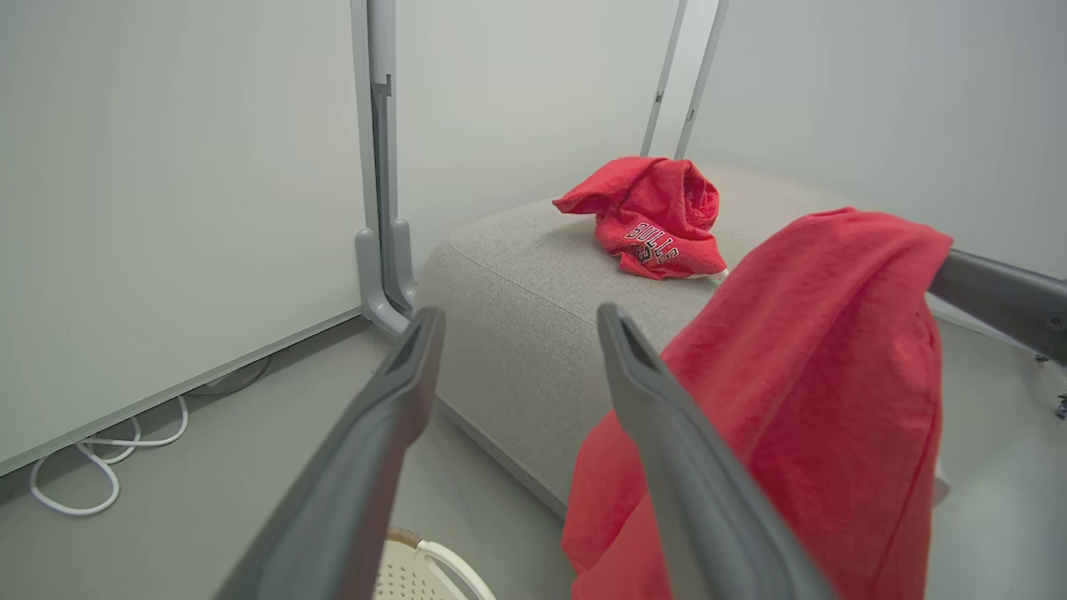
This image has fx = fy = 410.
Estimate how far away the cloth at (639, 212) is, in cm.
47.2
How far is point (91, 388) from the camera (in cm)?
49.8
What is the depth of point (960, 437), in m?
0.803
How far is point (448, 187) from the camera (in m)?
0.867
